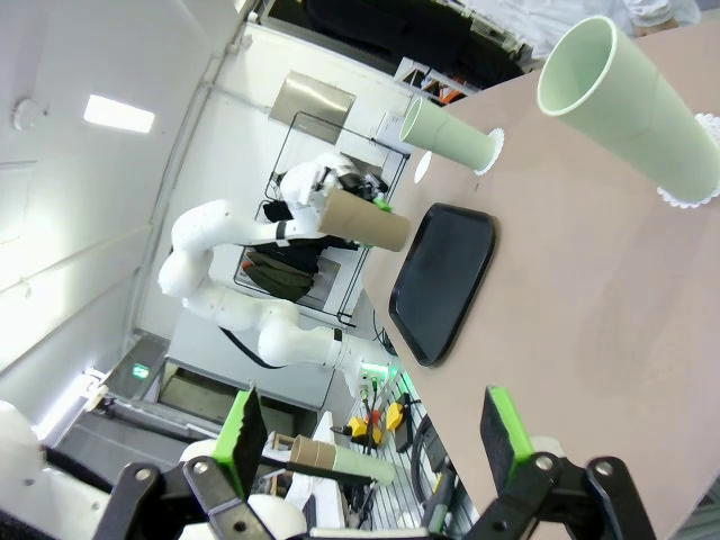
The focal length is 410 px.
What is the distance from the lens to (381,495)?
2.971 feet

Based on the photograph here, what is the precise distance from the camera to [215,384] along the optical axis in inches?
179.19

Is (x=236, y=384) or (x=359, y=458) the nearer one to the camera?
(x=359, y=458)

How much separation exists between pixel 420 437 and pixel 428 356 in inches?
12.27

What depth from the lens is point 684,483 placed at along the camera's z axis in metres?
0.192

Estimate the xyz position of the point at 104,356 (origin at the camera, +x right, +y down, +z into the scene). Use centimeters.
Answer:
(-277.2, 80.9, 369.4)

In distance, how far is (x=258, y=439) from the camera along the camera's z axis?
0.125 meters

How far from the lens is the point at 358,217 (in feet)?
2.384

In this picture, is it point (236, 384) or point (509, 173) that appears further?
point (236, 384)

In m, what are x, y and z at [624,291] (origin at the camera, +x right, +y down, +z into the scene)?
(0.236, 0.011, 0.317)

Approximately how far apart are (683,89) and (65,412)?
401.2cm

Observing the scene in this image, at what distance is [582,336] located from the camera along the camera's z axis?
35.3 centimetres

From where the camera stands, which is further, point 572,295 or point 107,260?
point 107,260

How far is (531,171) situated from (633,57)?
1.168 feet

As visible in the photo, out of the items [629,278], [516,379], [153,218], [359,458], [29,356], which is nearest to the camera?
[629,278]

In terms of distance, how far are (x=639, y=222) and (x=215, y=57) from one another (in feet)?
14.993

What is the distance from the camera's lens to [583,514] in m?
0.083

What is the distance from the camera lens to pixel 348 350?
114.0 cm

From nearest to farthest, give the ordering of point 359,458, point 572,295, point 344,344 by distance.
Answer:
point 572,295 < point 359,458 < point 344,344

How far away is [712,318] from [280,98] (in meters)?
4.597

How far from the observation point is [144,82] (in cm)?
259.6

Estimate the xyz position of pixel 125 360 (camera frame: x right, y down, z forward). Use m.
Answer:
(-2.855, 0.962, 4.252)

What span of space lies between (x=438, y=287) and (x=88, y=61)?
8.043ft
